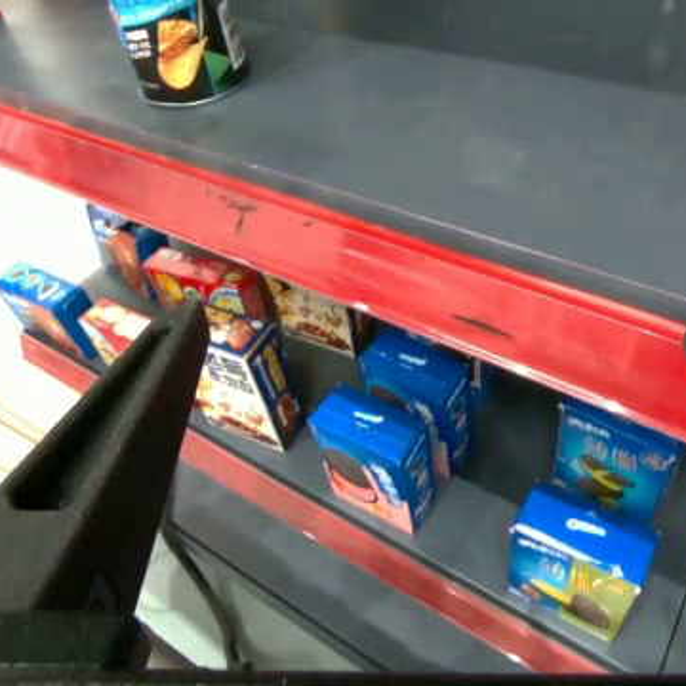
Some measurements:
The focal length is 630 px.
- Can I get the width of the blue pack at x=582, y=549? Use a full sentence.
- The span of the blue pack at x=582, y=549 from edge to edge is 9.4 cm.
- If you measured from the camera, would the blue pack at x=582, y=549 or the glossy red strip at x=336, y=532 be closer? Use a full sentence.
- Between the blue pack at x=582, y=549 and the glossy red strip at x=336, y=532, the one more in the foreground is the blue pack.
